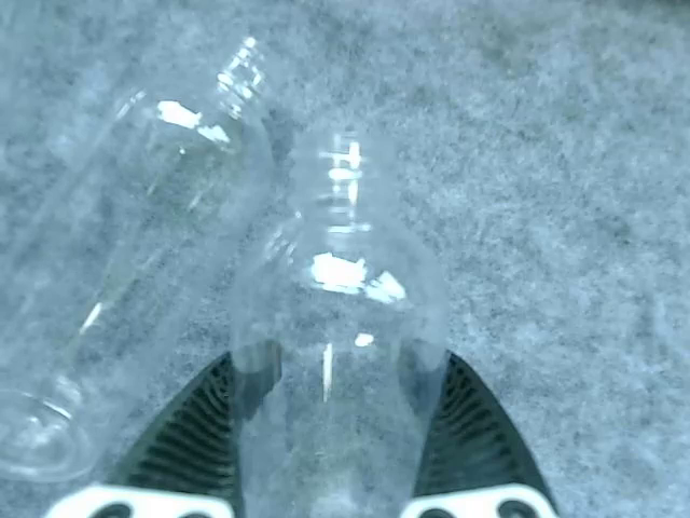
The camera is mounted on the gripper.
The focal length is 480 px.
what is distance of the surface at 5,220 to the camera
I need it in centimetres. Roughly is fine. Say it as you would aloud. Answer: fourteen centimetres
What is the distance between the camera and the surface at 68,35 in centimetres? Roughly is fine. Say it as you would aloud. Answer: fourteen centimetres
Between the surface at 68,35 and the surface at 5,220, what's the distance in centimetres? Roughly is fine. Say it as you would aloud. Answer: six centimetres
